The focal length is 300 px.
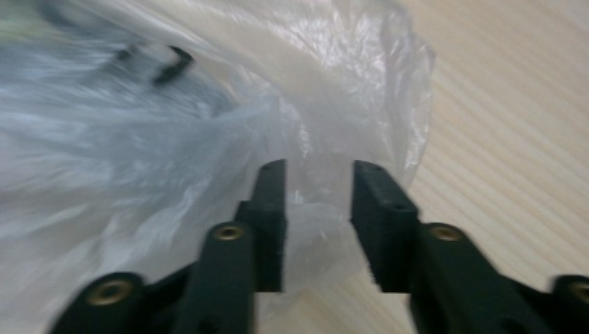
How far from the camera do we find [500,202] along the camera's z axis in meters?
0.173

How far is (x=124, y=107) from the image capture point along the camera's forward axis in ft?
0.554

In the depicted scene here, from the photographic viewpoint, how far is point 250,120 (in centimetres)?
17.2

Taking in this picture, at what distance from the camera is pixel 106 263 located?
13.3 cm

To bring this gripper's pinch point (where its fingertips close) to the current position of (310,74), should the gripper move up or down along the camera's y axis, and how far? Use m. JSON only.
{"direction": "up", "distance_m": 0.065}

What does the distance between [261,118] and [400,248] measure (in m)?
0.119

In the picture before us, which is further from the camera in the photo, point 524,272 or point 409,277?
point 524,272

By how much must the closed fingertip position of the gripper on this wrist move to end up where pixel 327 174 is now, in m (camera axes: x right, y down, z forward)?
(0.010, -0.004, 0.055)

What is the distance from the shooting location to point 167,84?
0.578 ft

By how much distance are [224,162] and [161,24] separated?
0.095 meters

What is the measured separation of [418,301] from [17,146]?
0.185 meters

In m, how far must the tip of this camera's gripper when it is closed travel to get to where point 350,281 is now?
0.064

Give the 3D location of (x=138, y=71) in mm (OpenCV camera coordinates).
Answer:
(-91, -57, 177)

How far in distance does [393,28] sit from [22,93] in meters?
0.224

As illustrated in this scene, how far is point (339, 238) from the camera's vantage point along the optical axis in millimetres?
151

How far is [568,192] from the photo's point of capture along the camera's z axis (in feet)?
0.588

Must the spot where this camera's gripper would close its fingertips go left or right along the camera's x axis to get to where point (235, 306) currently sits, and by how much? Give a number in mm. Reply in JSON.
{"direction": "left", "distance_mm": 19}

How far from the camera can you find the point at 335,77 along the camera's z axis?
0.186 meters

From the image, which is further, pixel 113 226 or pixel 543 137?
pixel 543 137

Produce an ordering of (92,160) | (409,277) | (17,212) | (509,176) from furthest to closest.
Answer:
(509,176), (92,160), (17,212), (409,277)

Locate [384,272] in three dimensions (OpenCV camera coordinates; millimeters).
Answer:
(23, 27, 77)

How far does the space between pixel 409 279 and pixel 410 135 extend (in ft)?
0.394

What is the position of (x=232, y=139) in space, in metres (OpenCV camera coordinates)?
(-0.033, -0.015, 0.167)

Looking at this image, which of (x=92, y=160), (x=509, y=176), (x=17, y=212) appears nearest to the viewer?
(x=17, y=212)

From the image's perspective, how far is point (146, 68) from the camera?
0.177 meters

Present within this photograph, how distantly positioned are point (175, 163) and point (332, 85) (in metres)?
0.102

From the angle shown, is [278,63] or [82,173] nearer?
[82,173]
